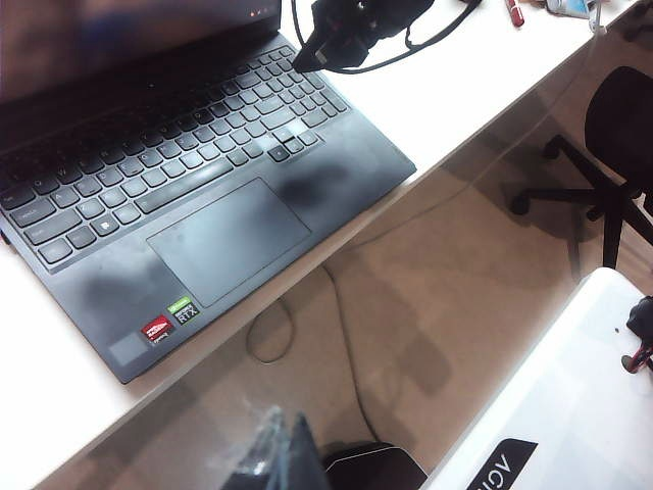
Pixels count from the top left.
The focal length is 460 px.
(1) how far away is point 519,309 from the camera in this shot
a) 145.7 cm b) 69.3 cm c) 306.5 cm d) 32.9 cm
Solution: a
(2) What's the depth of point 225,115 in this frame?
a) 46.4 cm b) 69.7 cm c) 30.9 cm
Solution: a
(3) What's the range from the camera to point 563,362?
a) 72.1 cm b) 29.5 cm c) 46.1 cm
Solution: c
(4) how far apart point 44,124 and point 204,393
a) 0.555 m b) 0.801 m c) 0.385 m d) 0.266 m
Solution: b
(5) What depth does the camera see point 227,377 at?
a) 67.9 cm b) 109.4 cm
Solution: b
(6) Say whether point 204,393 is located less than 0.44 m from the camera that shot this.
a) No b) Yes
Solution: a
